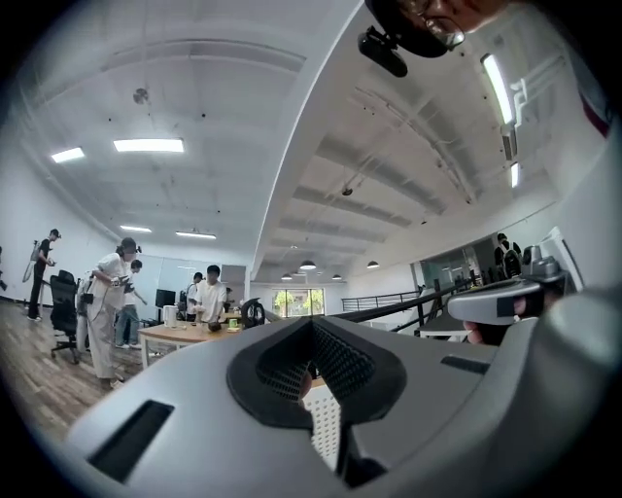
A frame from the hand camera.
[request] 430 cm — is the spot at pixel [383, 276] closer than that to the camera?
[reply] no
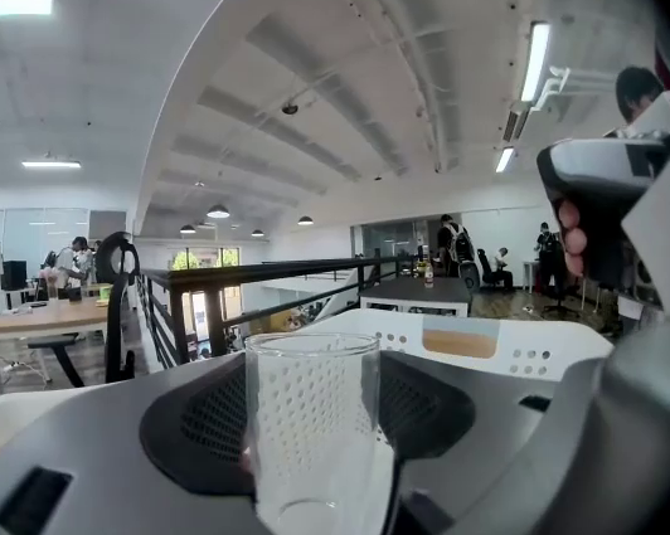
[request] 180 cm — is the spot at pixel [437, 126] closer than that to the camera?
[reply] no
